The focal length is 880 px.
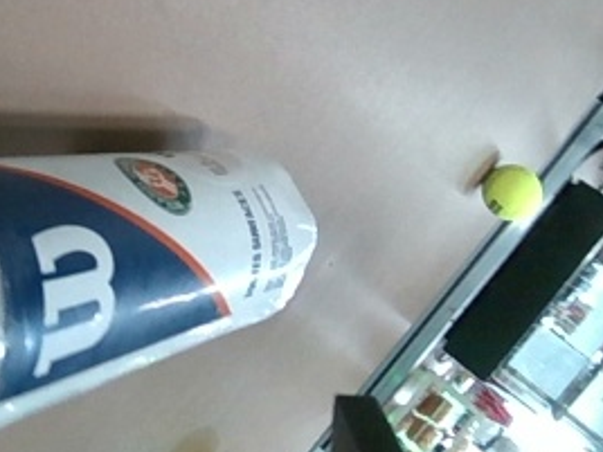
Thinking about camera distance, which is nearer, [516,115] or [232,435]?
[232,435]

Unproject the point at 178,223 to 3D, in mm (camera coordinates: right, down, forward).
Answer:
(-39, -1, 278)

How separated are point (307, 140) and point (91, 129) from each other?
21.3cm

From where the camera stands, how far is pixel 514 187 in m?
1.115

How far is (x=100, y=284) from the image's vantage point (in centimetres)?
23.8

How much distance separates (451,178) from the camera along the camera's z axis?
0.938 metres

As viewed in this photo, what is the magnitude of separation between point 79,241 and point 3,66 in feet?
0.191

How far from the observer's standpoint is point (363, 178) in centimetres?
65.6

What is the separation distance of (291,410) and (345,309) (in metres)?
0.211

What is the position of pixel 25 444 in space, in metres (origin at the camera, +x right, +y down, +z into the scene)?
(-0.147, 0.116, 0.462)

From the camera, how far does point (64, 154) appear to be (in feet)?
0.991

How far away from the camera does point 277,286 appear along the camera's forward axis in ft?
1.145

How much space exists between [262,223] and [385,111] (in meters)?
0.281

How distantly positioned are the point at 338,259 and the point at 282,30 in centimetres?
40.6

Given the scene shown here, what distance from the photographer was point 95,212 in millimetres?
244

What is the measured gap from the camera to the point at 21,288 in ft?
0.689

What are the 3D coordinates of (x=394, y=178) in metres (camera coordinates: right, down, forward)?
(0.073, -0.040, 0.734)

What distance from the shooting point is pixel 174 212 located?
0.278 metres

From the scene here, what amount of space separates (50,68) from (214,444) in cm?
65.8
